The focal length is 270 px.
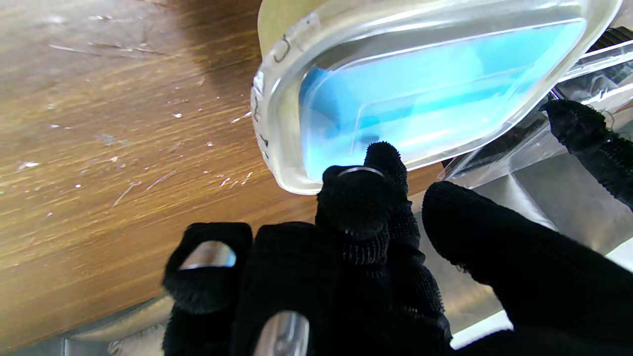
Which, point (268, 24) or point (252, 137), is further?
point (252, 137)

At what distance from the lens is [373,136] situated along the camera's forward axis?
0.132 meters

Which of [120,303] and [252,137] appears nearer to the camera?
[252,137]

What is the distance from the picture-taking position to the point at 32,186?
0.135 meters

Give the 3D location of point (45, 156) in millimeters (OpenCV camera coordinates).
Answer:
(-129, -9, 123)

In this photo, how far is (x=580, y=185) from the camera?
51.6cm

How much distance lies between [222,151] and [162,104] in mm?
49

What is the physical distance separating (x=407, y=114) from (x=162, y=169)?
0.469ft

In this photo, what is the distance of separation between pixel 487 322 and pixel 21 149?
527mm

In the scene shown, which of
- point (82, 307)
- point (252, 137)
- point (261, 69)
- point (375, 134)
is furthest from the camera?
point (82, 307)

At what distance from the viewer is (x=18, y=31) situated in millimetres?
81

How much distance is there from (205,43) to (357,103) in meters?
0.065

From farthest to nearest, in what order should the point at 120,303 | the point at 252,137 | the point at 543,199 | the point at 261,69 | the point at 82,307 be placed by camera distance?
the point at 543,199
the point at 120,303
the point at 82,307
the point at 252,137
the point at 261,69

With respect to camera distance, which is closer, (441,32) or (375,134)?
(441,32)

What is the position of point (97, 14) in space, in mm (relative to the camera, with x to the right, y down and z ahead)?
(-73, -52, 85)

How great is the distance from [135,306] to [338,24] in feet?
1.678

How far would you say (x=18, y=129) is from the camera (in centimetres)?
10.8

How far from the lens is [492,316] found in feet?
1.326

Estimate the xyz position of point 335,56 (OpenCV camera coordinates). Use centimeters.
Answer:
(0.4, -3.7, 8.3)

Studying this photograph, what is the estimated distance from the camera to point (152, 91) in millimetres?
116

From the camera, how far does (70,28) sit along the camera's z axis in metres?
0.086

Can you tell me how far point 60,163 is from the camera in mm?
130

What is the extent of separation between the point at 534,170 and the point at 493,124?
49.8 cm
